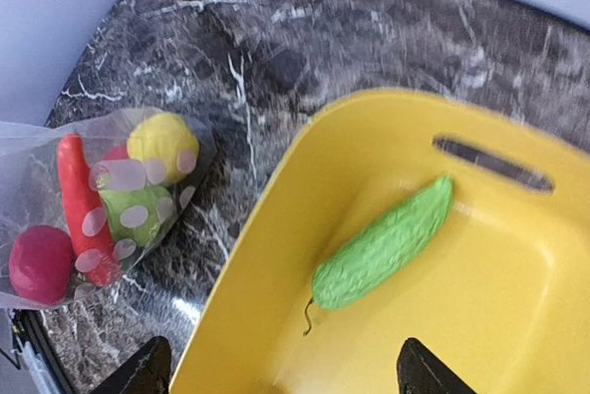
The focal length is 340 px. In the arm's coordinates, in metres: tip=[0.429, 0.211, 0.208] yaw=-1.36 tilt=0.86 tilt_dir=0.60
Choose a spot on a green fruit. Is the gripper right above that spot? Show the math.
Green fruit: at (398, 236)
Spot straight below the gripper: (378, 317)
Error right in the image ≈ 0.023 m
Error up in the image ≈ 0.058 m
Image right, in the arm's axes = (cos(yaw), sin(yaw)) = (cos(-1.36), sin(-1.36)) = (0.209, -0.978)
Image up, in the arm's axes = (-sin(yaw), cos(yaw)) = (0.978, 0.209)
Move = error right · image right + error up · image up = 0.023 · (0.209, -0.978) + 0.058 · (0.978, 0.209) = (0.062, -0.010) m
Goal = tip + move = (0.429, 0.211) + (0.062, -0.010) = (0.491, 0.201) m
Distance to move = √(0.062² + (-0.010)²) = 0.063 m
Lined up (within 0.02 m)? 0.063 ≥ 0.02, so no
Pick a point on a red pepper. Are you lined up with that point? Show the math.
Red pepper: at (92, 244)
Spot straight below the gripper: (378, 317)
Error right in the image ≈ -0.222 m
Error up in the image ≈ 0.057 m
Image right, in the arm's axes = (cos(yaw), sin(yaw)) = (cos(-1.36), sin(-1.36)) = (0.209, -0.978)
Image up, in the arm's axes = (-sin(yaw), cos(yaw)) = (0.978, 0.209)
Move = error right · image right + error up · image up = -0.222 · (0.209, -0.978) + 0.057 · (0.978, 0.209) = (0.009, 0.229) m
Goal = tip + move = (0.429, 0.211) + (0.009, 0.229) = (0.438, 0.440) m
Distance to move = √(0.009² + 0.229²) = 0.229 m
Lined up (within 0.02 m)? 0.229 ≥ 0.02, so no
